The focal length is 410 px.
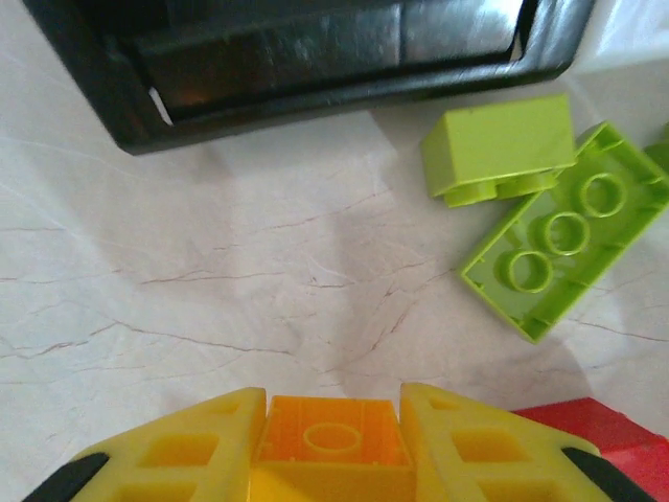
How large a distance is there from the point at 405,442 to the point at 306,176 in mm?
88

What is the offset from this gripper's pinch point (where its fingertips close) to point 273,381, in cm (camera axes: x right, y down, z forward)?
(-1.9, 0.8, 4.5)

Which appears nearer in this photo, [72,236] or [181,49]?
[181,49]

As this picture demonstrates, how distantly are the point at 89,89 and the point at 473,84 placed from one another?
0.309 feet

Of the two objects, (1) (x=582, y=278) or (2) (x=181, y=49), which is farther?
(1) (x=582, y=278)

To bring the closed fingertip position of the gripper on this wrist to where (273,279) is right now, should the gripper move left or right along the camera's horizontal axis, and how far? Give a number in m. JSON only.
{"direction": "left", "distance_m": 0.019}

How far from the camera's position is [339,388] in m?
0.137

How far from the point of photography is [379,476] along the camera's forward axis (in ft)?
0.223

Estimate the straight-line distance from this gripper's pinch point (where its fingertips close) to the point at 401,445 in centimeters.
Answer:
2.1

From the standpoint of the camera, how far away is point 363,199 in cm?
13.6

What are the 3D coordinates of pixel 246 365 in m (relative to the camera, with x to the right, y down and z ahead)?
(-0.028, 0.038, 0.138)

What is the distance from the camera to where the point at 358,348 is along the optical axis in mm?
137

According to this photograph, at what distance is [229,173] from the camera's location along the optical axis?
0.449ft

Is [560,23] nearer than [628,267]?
Yes

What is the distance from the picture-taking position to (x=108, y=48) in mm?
89

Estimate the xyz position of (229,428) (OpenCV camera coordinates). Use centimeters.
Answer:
(-1.7, 3.0, 7.0)

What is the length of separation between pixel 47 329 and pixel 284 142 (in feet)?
0.337

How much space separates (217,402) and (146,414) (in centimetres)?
7.5

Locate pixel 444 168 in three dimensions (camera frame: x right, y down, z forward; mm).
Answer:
(32, -23, 113)

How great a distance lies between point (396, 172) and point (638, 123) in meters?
0.082

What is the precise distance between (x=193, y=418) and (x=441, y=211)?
98 mm

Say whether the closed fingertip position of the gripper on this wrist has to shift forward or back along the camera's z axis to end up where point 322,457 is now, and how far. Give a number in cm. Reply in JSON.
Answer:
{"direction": "back", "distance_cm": 2.2}

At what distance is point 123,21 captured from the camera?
91mm

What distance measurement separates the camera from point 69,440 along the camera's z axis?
13.9cm

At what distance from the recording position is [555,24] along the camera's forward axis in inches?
3.73
